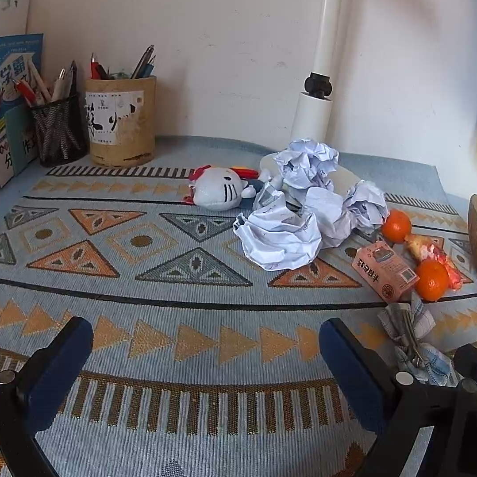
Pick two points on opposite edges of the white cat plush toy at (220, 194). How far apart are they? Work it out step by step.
Actual span ≈ 4.4 cm
Endpoints: (219, 211), (222, 167)
Apparent span = √((222 - 219)² + (211 - 167)²) = 44 px
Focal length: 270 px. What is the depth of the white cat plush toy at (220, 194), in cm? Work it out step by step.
Distance from the camera = focal length × actual span / apparent span = 270 × 4.4 / 44 = 27.0 cm
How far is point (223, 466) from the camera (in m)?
0.10
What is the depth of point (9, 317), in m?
0.16
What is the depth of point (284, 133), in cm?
39.6
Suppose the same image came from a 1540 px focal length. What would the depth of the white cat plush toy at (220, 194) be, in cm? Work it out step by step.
Distance from the camera = focal length × actual span / apparent span = 1540 × 4.4 / 44 = 154.0 cm
